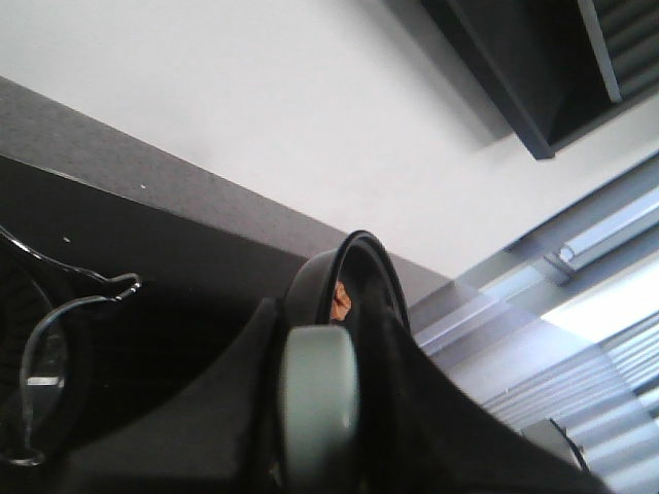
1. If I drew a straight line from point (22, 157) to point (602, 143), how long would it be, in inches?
35.3 inches
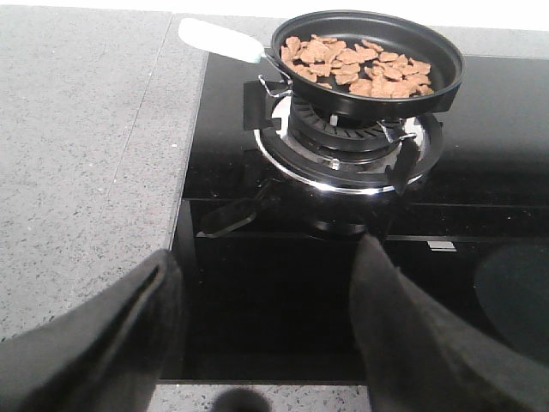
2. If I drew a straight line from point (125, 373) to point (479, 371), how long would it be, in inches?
2.5 inches
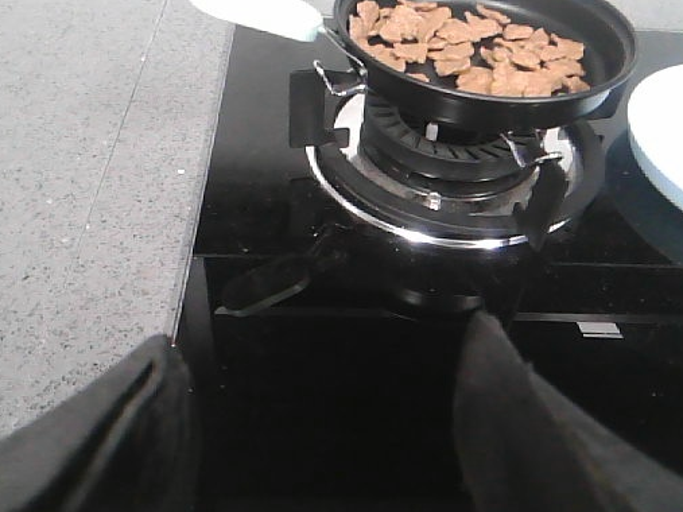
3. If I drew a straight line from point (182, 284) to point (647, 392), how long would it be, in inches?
9.0 inches
